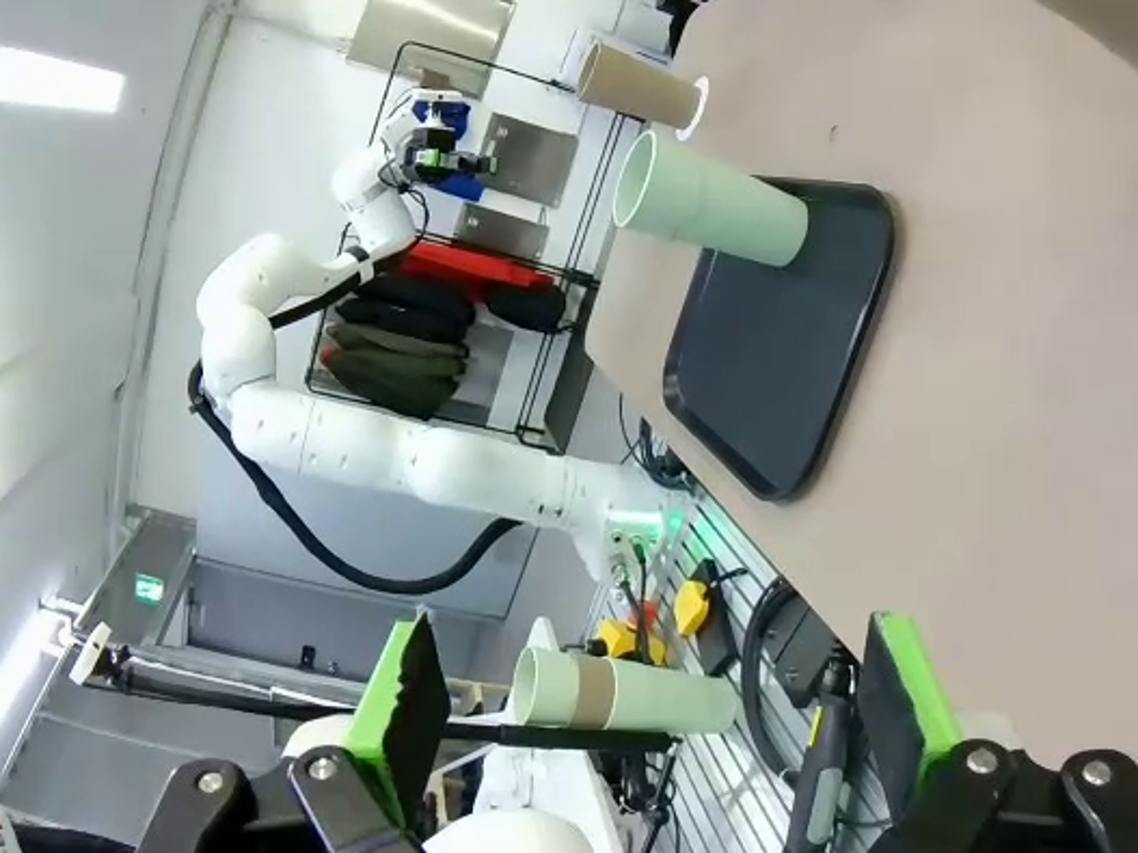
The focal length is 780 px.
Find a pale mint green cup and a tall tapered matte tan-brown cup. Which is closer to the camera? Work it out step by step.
Pale mint green cup: at (676, 195), depth ≈ 61.2 cm
Tall tapered matte tan-brown cup: at (625, 83), depth ≈ 96.8 cm
Comparison: 61.2 < 96.8
Closer to the camera: pale mint green cup
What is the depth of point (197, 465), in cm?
445.0
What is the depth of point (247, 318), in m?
1.000
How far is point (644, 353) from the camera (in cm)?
98.4
